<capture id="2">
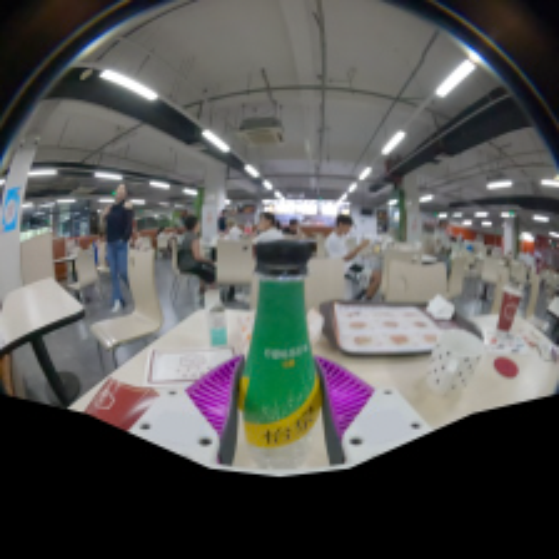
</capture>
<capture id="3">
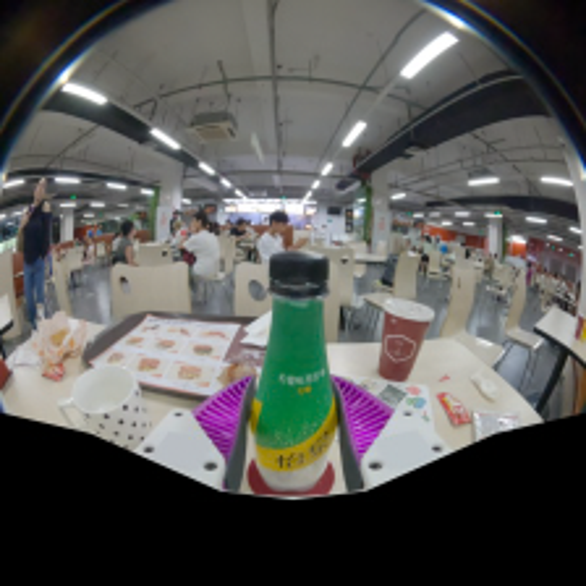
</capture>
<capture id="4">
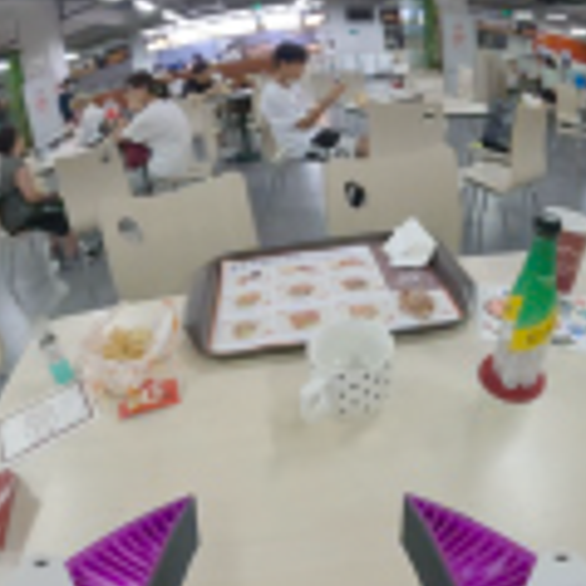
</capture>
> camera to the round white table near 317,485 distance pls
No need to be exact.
39 centimeters
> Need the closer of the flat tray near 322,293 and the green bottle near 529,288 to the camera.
The green bottle
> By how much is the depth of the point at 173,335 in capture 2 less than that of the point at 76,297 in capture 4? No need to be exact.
201 centimeters
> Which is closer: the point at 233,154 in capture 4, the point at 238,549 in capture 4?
The point at 238,549 in capture 4
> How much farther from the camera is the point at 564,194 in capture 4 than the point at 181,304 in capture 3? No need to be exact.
233 centimeters
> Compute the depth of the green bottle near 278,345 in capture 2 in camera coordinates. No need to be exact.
10 centimeters
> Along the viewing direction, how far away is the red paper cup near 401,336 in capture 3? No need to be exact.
31 centimeters
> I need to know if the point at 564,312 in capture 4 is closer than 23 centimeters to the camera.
No
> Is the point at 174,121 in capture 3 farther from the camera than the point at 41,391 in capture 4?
Yes
